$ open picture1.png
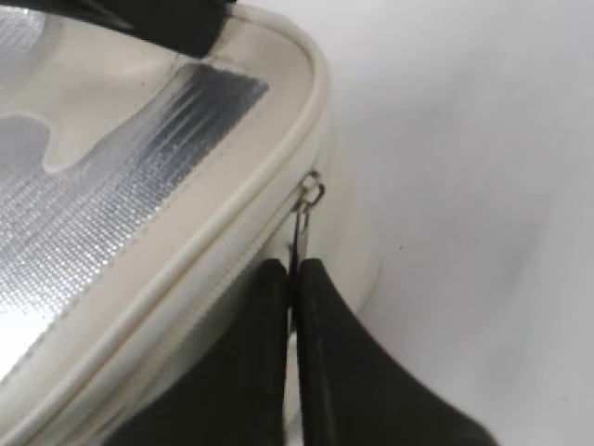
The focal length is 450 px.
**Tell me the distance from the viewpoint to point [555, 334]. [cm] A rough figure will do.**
16 centimeters

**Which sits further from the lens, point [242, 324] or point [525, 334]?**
point [525, 334]

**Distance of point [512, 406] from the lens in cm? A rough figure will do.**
15 centimeters

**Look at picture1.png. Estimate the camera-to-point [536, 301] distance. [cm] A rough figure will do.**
17 centimeters

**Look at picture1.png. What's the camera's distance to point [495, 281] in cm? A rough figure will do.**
17 centimeters

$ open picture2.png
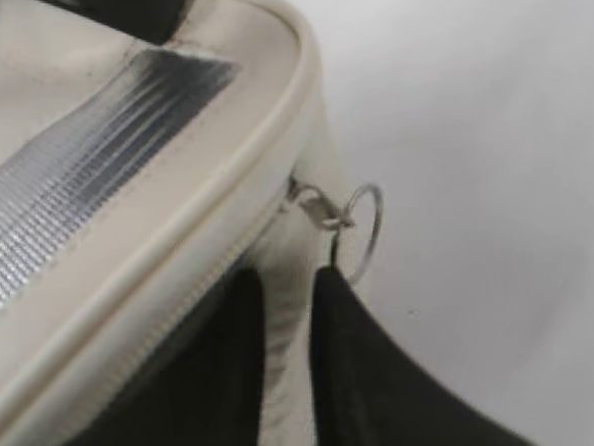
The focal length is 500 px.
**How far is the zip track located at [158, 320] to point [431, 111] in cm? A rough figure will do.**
14 centimeters

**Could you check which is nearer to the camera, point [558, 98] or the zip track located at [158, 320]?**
the zip track located at [158, 320]

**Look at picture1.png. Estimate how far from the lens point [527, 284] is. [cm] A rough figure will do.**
17 centimeters

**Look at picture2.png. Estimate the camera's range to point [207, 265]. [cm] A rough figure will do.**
9 centimeters

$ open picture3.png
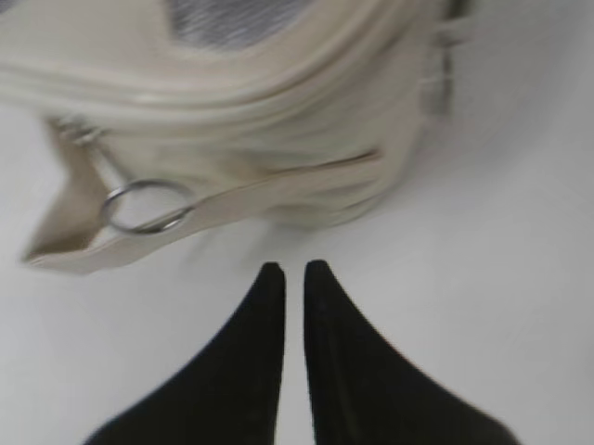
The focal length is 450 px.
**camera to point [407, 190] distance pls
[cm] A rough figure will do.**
23 centimeters

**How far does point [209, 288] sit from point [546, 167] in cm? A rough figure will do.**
18 centimeters

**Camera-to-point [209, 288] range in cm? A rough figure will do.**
24 centimeters

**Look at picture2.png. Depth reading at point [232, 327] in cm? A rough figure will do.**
9 centimeters

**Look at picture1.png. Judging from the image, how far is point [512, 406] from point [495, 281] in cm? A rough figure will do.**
4 centimeters

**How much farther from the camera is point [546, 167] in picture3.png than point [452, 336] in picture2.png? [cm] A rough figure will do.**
7 centimeters

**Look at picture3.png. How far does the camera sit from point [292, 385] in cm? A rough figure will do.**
21 centimeters

